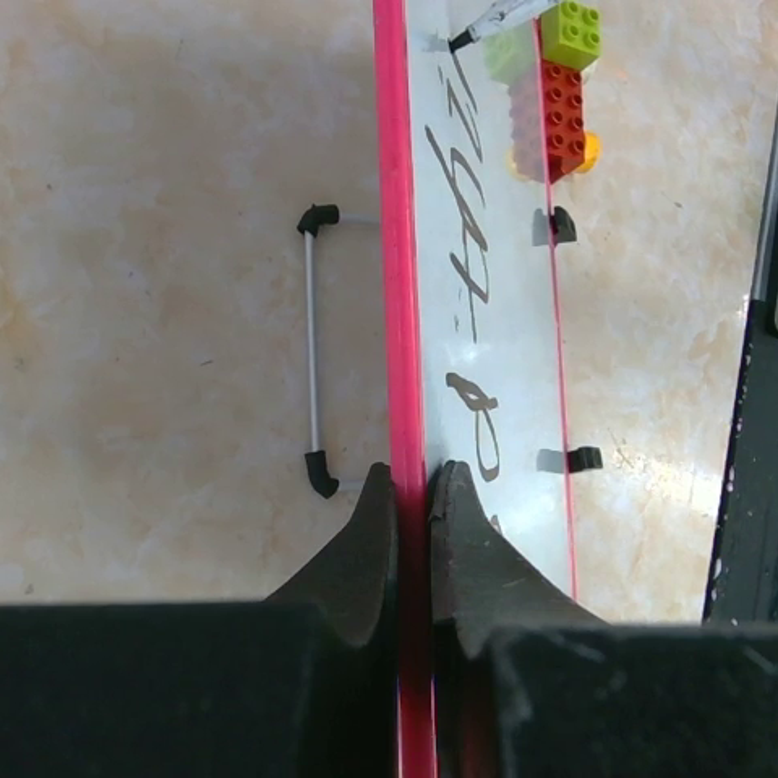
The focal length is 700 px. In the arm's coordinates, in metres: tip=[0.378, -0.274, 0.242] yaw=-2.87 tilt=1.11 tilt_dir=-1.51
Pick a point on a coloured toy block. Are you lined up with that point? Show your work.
Coloured toy block: at (571, 31)
Where the gripper would land if it went straight down: (250, 508)
Gap right in the image ≈ 0.176 m
Gap up in the image ≈ 0.298 m
Image right, in the arm's axes = (cos(yaw), sin(yaw)) = (cos(-2.87), sin(-2.87)) = (-0.963, -0.268)
Image up, in the arm's axes = (-sin(yaw), cos(yaw)) = (0.268, -0.963)
Move = gap right * image right + gap up * image up = 0.176 * (-0.963, -0.268) + 0.298 * (0.268, -0.963) = (-0.090, -0.334) m
Target = tip + move = (0.378, -0.274) + (-0.090, -0.334) = (0.288, -0.608) m
Length of the move = sqrt((-0.090)^2 + (-0.334)^2) = 0.346 m
Lined up (within 0.02 m)? 0.346 >= 0.02, so no
